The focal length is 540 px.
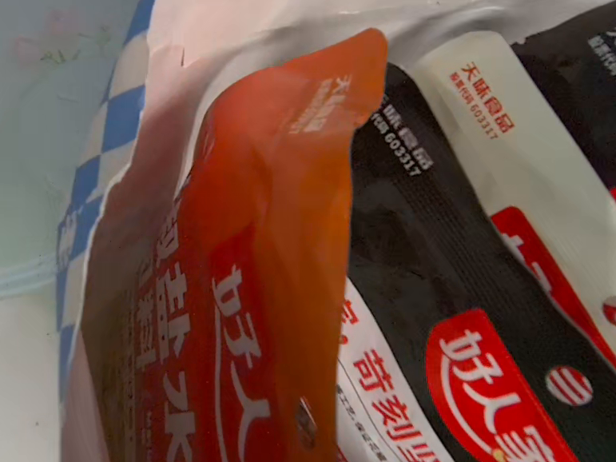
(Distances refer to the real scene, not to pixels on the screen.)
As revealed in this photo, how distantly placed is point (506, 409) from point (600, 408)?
0.069 feet

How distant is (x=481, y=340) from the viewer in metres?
0.169

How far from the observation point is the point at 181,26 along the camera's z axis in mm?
127

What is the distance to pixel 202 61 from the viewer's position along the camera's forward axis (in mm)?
144

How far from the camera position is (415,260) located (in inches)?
6.91

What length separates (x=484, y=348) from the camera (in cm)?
16.8

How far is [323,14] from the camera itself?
0.166m

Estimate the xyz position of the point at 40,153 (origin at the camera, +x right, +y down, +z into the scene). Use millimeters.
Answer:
(-189, -50, 343)

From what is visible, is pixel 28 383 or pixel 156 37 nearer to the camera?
pixel 156 37

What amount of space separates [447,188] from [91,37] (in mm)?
315

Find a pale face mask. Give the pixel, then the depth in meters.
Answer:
[2,205], 0.326 meters

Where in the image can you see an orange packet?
(262, 296)

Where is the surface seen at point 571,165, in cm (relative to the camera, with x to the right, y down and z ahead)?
(7.1, -1.8, 17.4)

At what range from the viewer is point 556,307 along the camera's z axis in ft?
0.557

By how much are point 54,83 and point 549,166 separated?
0.324m

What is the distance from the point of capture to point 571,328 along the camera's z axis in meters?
0.168

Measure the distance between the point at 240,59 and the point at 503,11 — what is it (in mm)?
91

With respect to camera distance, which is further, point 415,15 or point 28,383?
point 28,383
